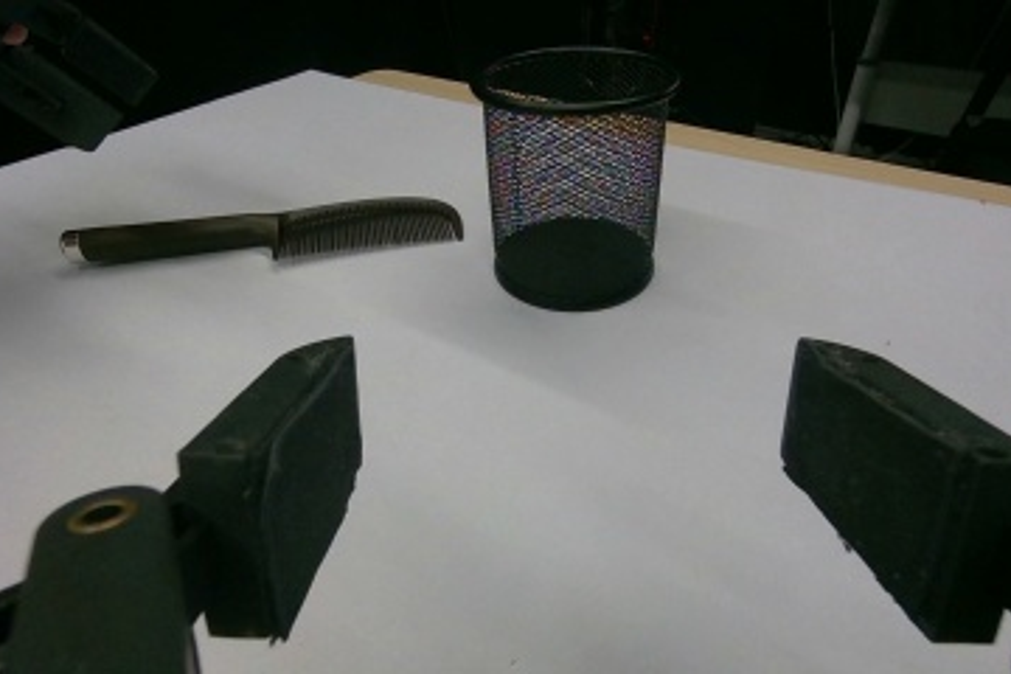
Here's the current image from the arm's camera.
**If the handle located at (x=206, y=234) started tipping sideways toward the comb, which side of the handle, right or left as the camera sees it, would need a brace?**
Right.

**Suppose you trimmed away the right half of the picture. Would most of the handle remain?**
Yes.

**If I'm facing the camera, should I look to my right or left of the comb to find the cup?**
Left.

